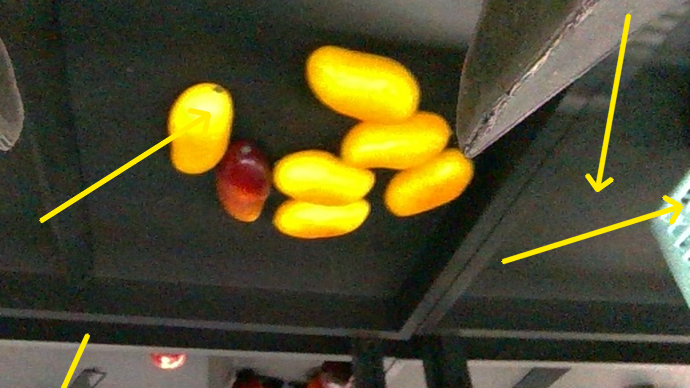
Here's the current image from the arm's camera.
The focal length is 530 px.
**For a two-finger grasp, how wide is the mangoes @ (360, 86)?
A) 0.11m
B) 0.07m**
B

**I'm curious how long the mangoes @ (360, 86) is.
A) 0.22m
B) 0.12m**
B

